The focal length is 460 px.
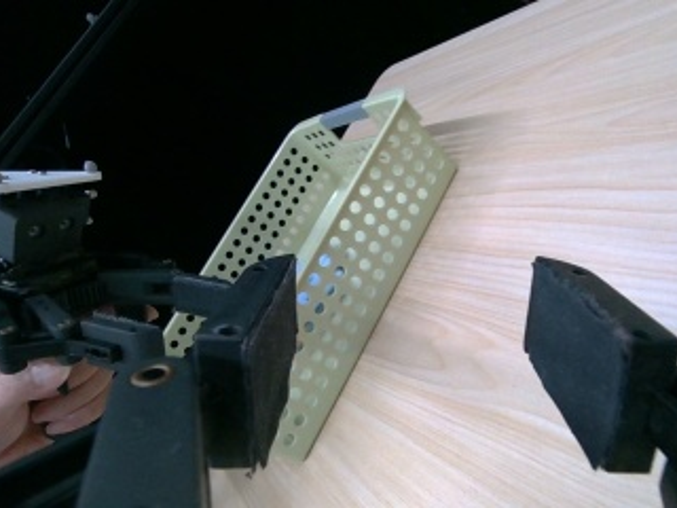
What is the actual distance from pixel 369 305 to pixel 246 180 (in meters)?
0.780

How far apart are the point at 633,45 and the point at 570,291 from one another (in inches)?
12.38

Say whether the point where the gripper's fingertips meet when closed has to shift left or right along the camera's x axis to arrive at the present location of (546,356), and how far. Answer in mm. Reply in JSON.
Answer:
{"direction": "right", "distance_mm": 27}

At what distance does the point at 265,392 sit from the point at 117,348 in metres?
0.163

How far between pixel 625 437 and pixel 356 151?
424 millimetres

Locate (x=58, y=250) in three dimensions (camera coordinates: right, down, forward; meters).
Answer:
(-0.165, -0.002, 0.282)

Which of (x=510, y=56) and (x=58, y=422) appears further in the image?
(x=510, y=56)

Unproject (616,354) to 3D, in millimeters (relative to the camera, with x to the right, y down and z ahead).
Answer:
(43, 15, 68)

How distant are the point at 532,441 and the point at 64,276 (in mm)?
267

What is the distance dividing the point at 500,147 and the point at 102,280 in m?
0.298

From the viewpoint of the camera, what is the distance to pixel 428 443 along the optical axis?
0.264 m

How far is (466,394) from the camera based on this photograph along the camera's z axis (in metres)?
0.261

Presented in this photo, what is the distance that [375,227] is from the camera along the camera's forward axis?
34.4cm

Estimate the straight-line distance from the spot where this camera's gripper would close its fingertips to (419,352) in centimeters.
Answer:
20.8

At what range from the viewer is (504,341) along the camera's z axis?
0.260m

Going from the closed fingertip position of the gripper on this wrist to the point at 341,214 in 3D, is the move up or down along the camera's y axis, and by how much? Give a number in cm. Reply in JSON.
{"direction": "up", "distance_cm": 3.4}

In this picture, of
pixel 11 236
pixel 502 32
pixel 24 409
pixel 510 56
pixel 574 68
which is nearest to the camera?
pixel 11 236

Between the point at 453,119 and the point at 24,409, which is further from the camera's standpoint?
the point at 453,119

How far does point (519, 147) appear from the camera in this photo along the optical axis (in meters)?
0.341

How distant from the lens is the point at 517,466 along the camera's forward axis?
0.217 meters

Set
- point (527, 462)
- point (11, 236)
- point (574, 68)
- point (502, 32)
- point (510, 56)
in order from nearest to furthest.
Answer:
1. point (527, 462)
2. point (11, 236)
3. point (574, 68)
4. point (510, 56)
5. point (502, 32)

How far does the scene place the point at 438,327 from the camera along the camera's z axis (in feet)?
1.004

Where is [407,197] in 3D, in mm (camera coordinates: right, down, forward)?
(54, -44, 357)

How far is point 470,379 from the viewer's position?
26.4cm

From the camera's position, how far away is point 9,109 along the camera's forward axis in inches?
34.83

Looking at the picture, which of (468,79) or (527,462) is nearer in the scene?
(527,462)

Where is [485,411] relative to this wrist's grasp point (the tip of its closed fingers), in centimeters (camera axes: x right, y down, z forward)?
(6.5, 8.0, 13.4)
